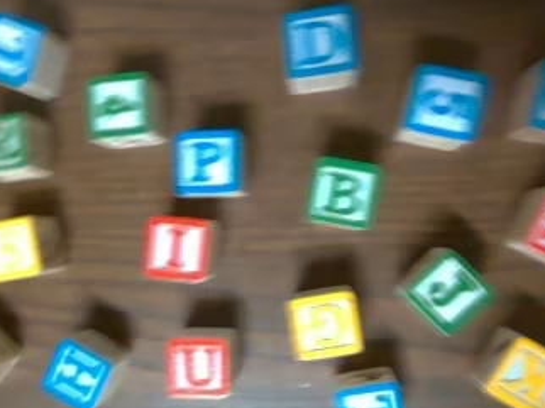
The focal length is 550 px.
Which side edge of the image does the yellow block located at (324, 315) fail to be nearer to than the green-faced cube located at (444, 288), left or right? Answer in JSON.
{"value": "right"}
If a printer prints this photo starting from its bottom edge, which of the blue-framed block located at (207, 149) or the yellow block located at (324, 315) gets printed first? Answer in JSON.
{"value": "the yellow block"}
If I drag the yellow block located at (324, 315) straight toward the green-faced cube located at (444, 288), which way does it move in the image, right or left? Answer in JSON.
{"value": "right"}
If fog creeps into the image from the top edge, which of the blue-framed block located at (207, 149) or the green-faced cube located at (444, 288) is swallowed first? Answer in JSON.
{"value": "the blue-framed block"}
